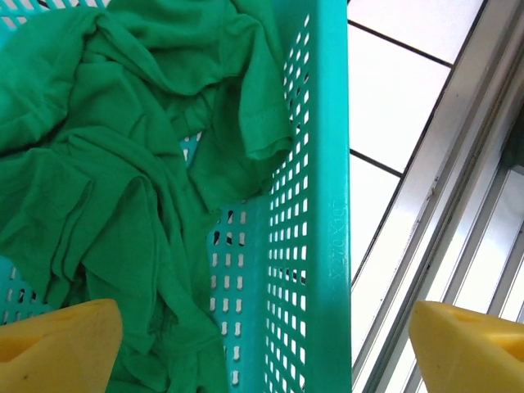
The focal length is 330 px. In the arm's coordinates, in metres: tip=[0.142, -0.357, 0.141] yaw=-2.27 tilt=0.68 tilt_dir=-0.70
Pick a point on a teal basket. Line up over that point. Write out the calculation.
Teal basket: pixel (279, 246)
Where the gripper would land: (264, 291)
Gap right in the image ~ 0.009 m
Gap up in the image ~ 0.027 m
Image right, in the arm's axes = (cos(yaw), sin(yaw)) = (cos(-2.27), sin(-2.27)) = (-0.644, -0.765)
Image up, in the arm's axes = (-sin(yaw), cos(yaw)) = (0.765, -0.644)
Move = gap right * image right + gap up * image up = 0.009 * (-0.644, -0.765) + 0.027 * (0.765, -0.644) = (0.015, -0.024) m
Goal = tip + move = (0.142, -0.357) + (0.015, -0.024) = (0.157, -0.381) m
Distance to move = sqrt(0.015**2 + (-0.024)**2) = 0.028 m
Lined up to begin with (within 0.02 m)? 0.028 >= 0.02, so no
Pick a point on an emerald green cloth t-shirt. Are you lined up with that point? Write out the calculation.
Emerald green cloth t-shirt: pixel (108, 216)
Where the gripper would land: (264, 291)
Gap right in the image ~ -0.085 m
Gap up in the image ~ 0.042 m
Image right, in the arm's axes = (cos(yaw), sin(yaw)) = (cos(-2.27), sin(-2.27)) = (-0.644, -0.765)
Image up, in the arm's axes = (-sin(yaw), cos(yaw)) = (0.765, -0.644)
Move = gap right * image right + gap up * image up = -0.085 * (-0.644, -0.765) + 0.042 * (0.765, -0.644) = (0.087, 0.038) m
Goal = tip + move = (0.142, -0.357) + (0.087, 0.038) = (0.229, -0.319) m
Distance to move = sqrt(0.087**2 + 0.038**2) = 0.095 m
Lined up (within 0.02 m)? 0.095 >= 0.02, so no
